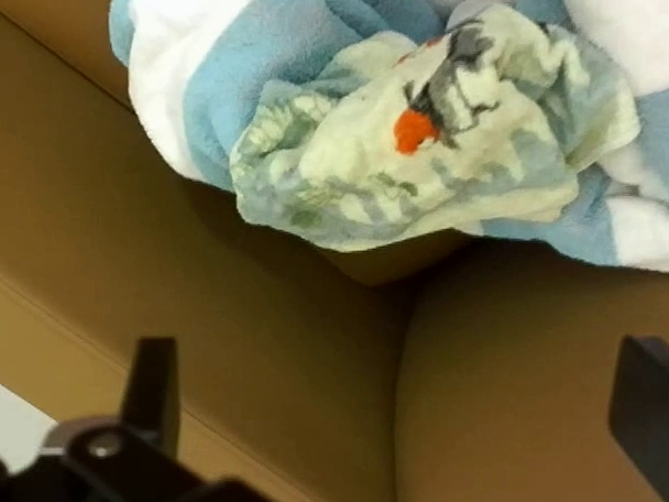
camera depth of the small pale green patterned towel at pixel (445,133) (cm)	40.8
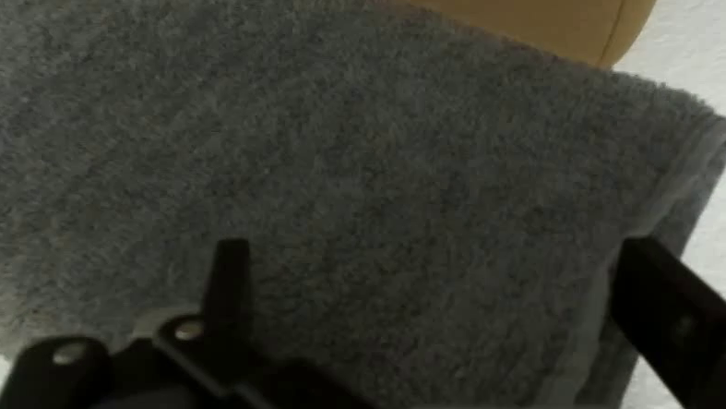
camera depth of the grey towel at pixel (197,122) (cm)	19.6
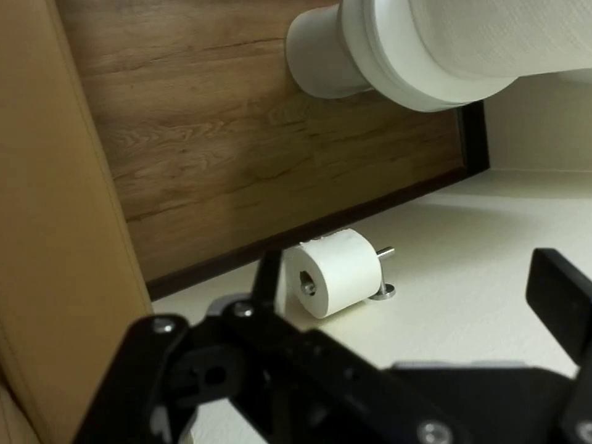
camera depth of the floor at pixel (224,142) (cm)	111.1
